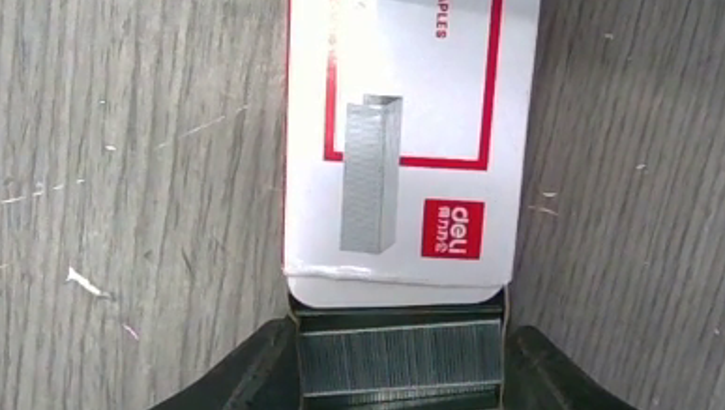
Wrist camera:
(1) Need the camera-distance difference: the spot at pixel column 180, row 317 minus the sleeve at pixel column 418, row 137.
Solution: Approximately 23 millimetres.
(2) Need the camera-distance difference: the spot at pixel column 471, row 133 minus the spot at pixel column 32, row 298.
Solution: Approximately -23 millimetres.
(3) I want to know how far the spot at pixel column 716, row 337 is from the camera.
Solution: Approximately 148 millimetres.
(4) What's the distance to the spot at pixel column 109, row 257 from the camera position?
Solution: Approximately 150 millimetres.
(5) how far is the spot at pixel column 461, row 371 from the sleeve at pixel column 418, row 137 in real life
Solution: Approximately 43 millimetres.
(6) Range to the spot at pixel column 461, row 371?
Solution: Approximately 141 millimetres.
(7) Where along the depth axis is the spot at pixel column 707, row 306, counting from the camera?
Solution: Approximately 147 millimetres.
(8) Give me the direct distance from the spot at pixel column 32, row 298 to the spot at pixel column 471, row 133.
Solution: Approximately 86 millimetres.
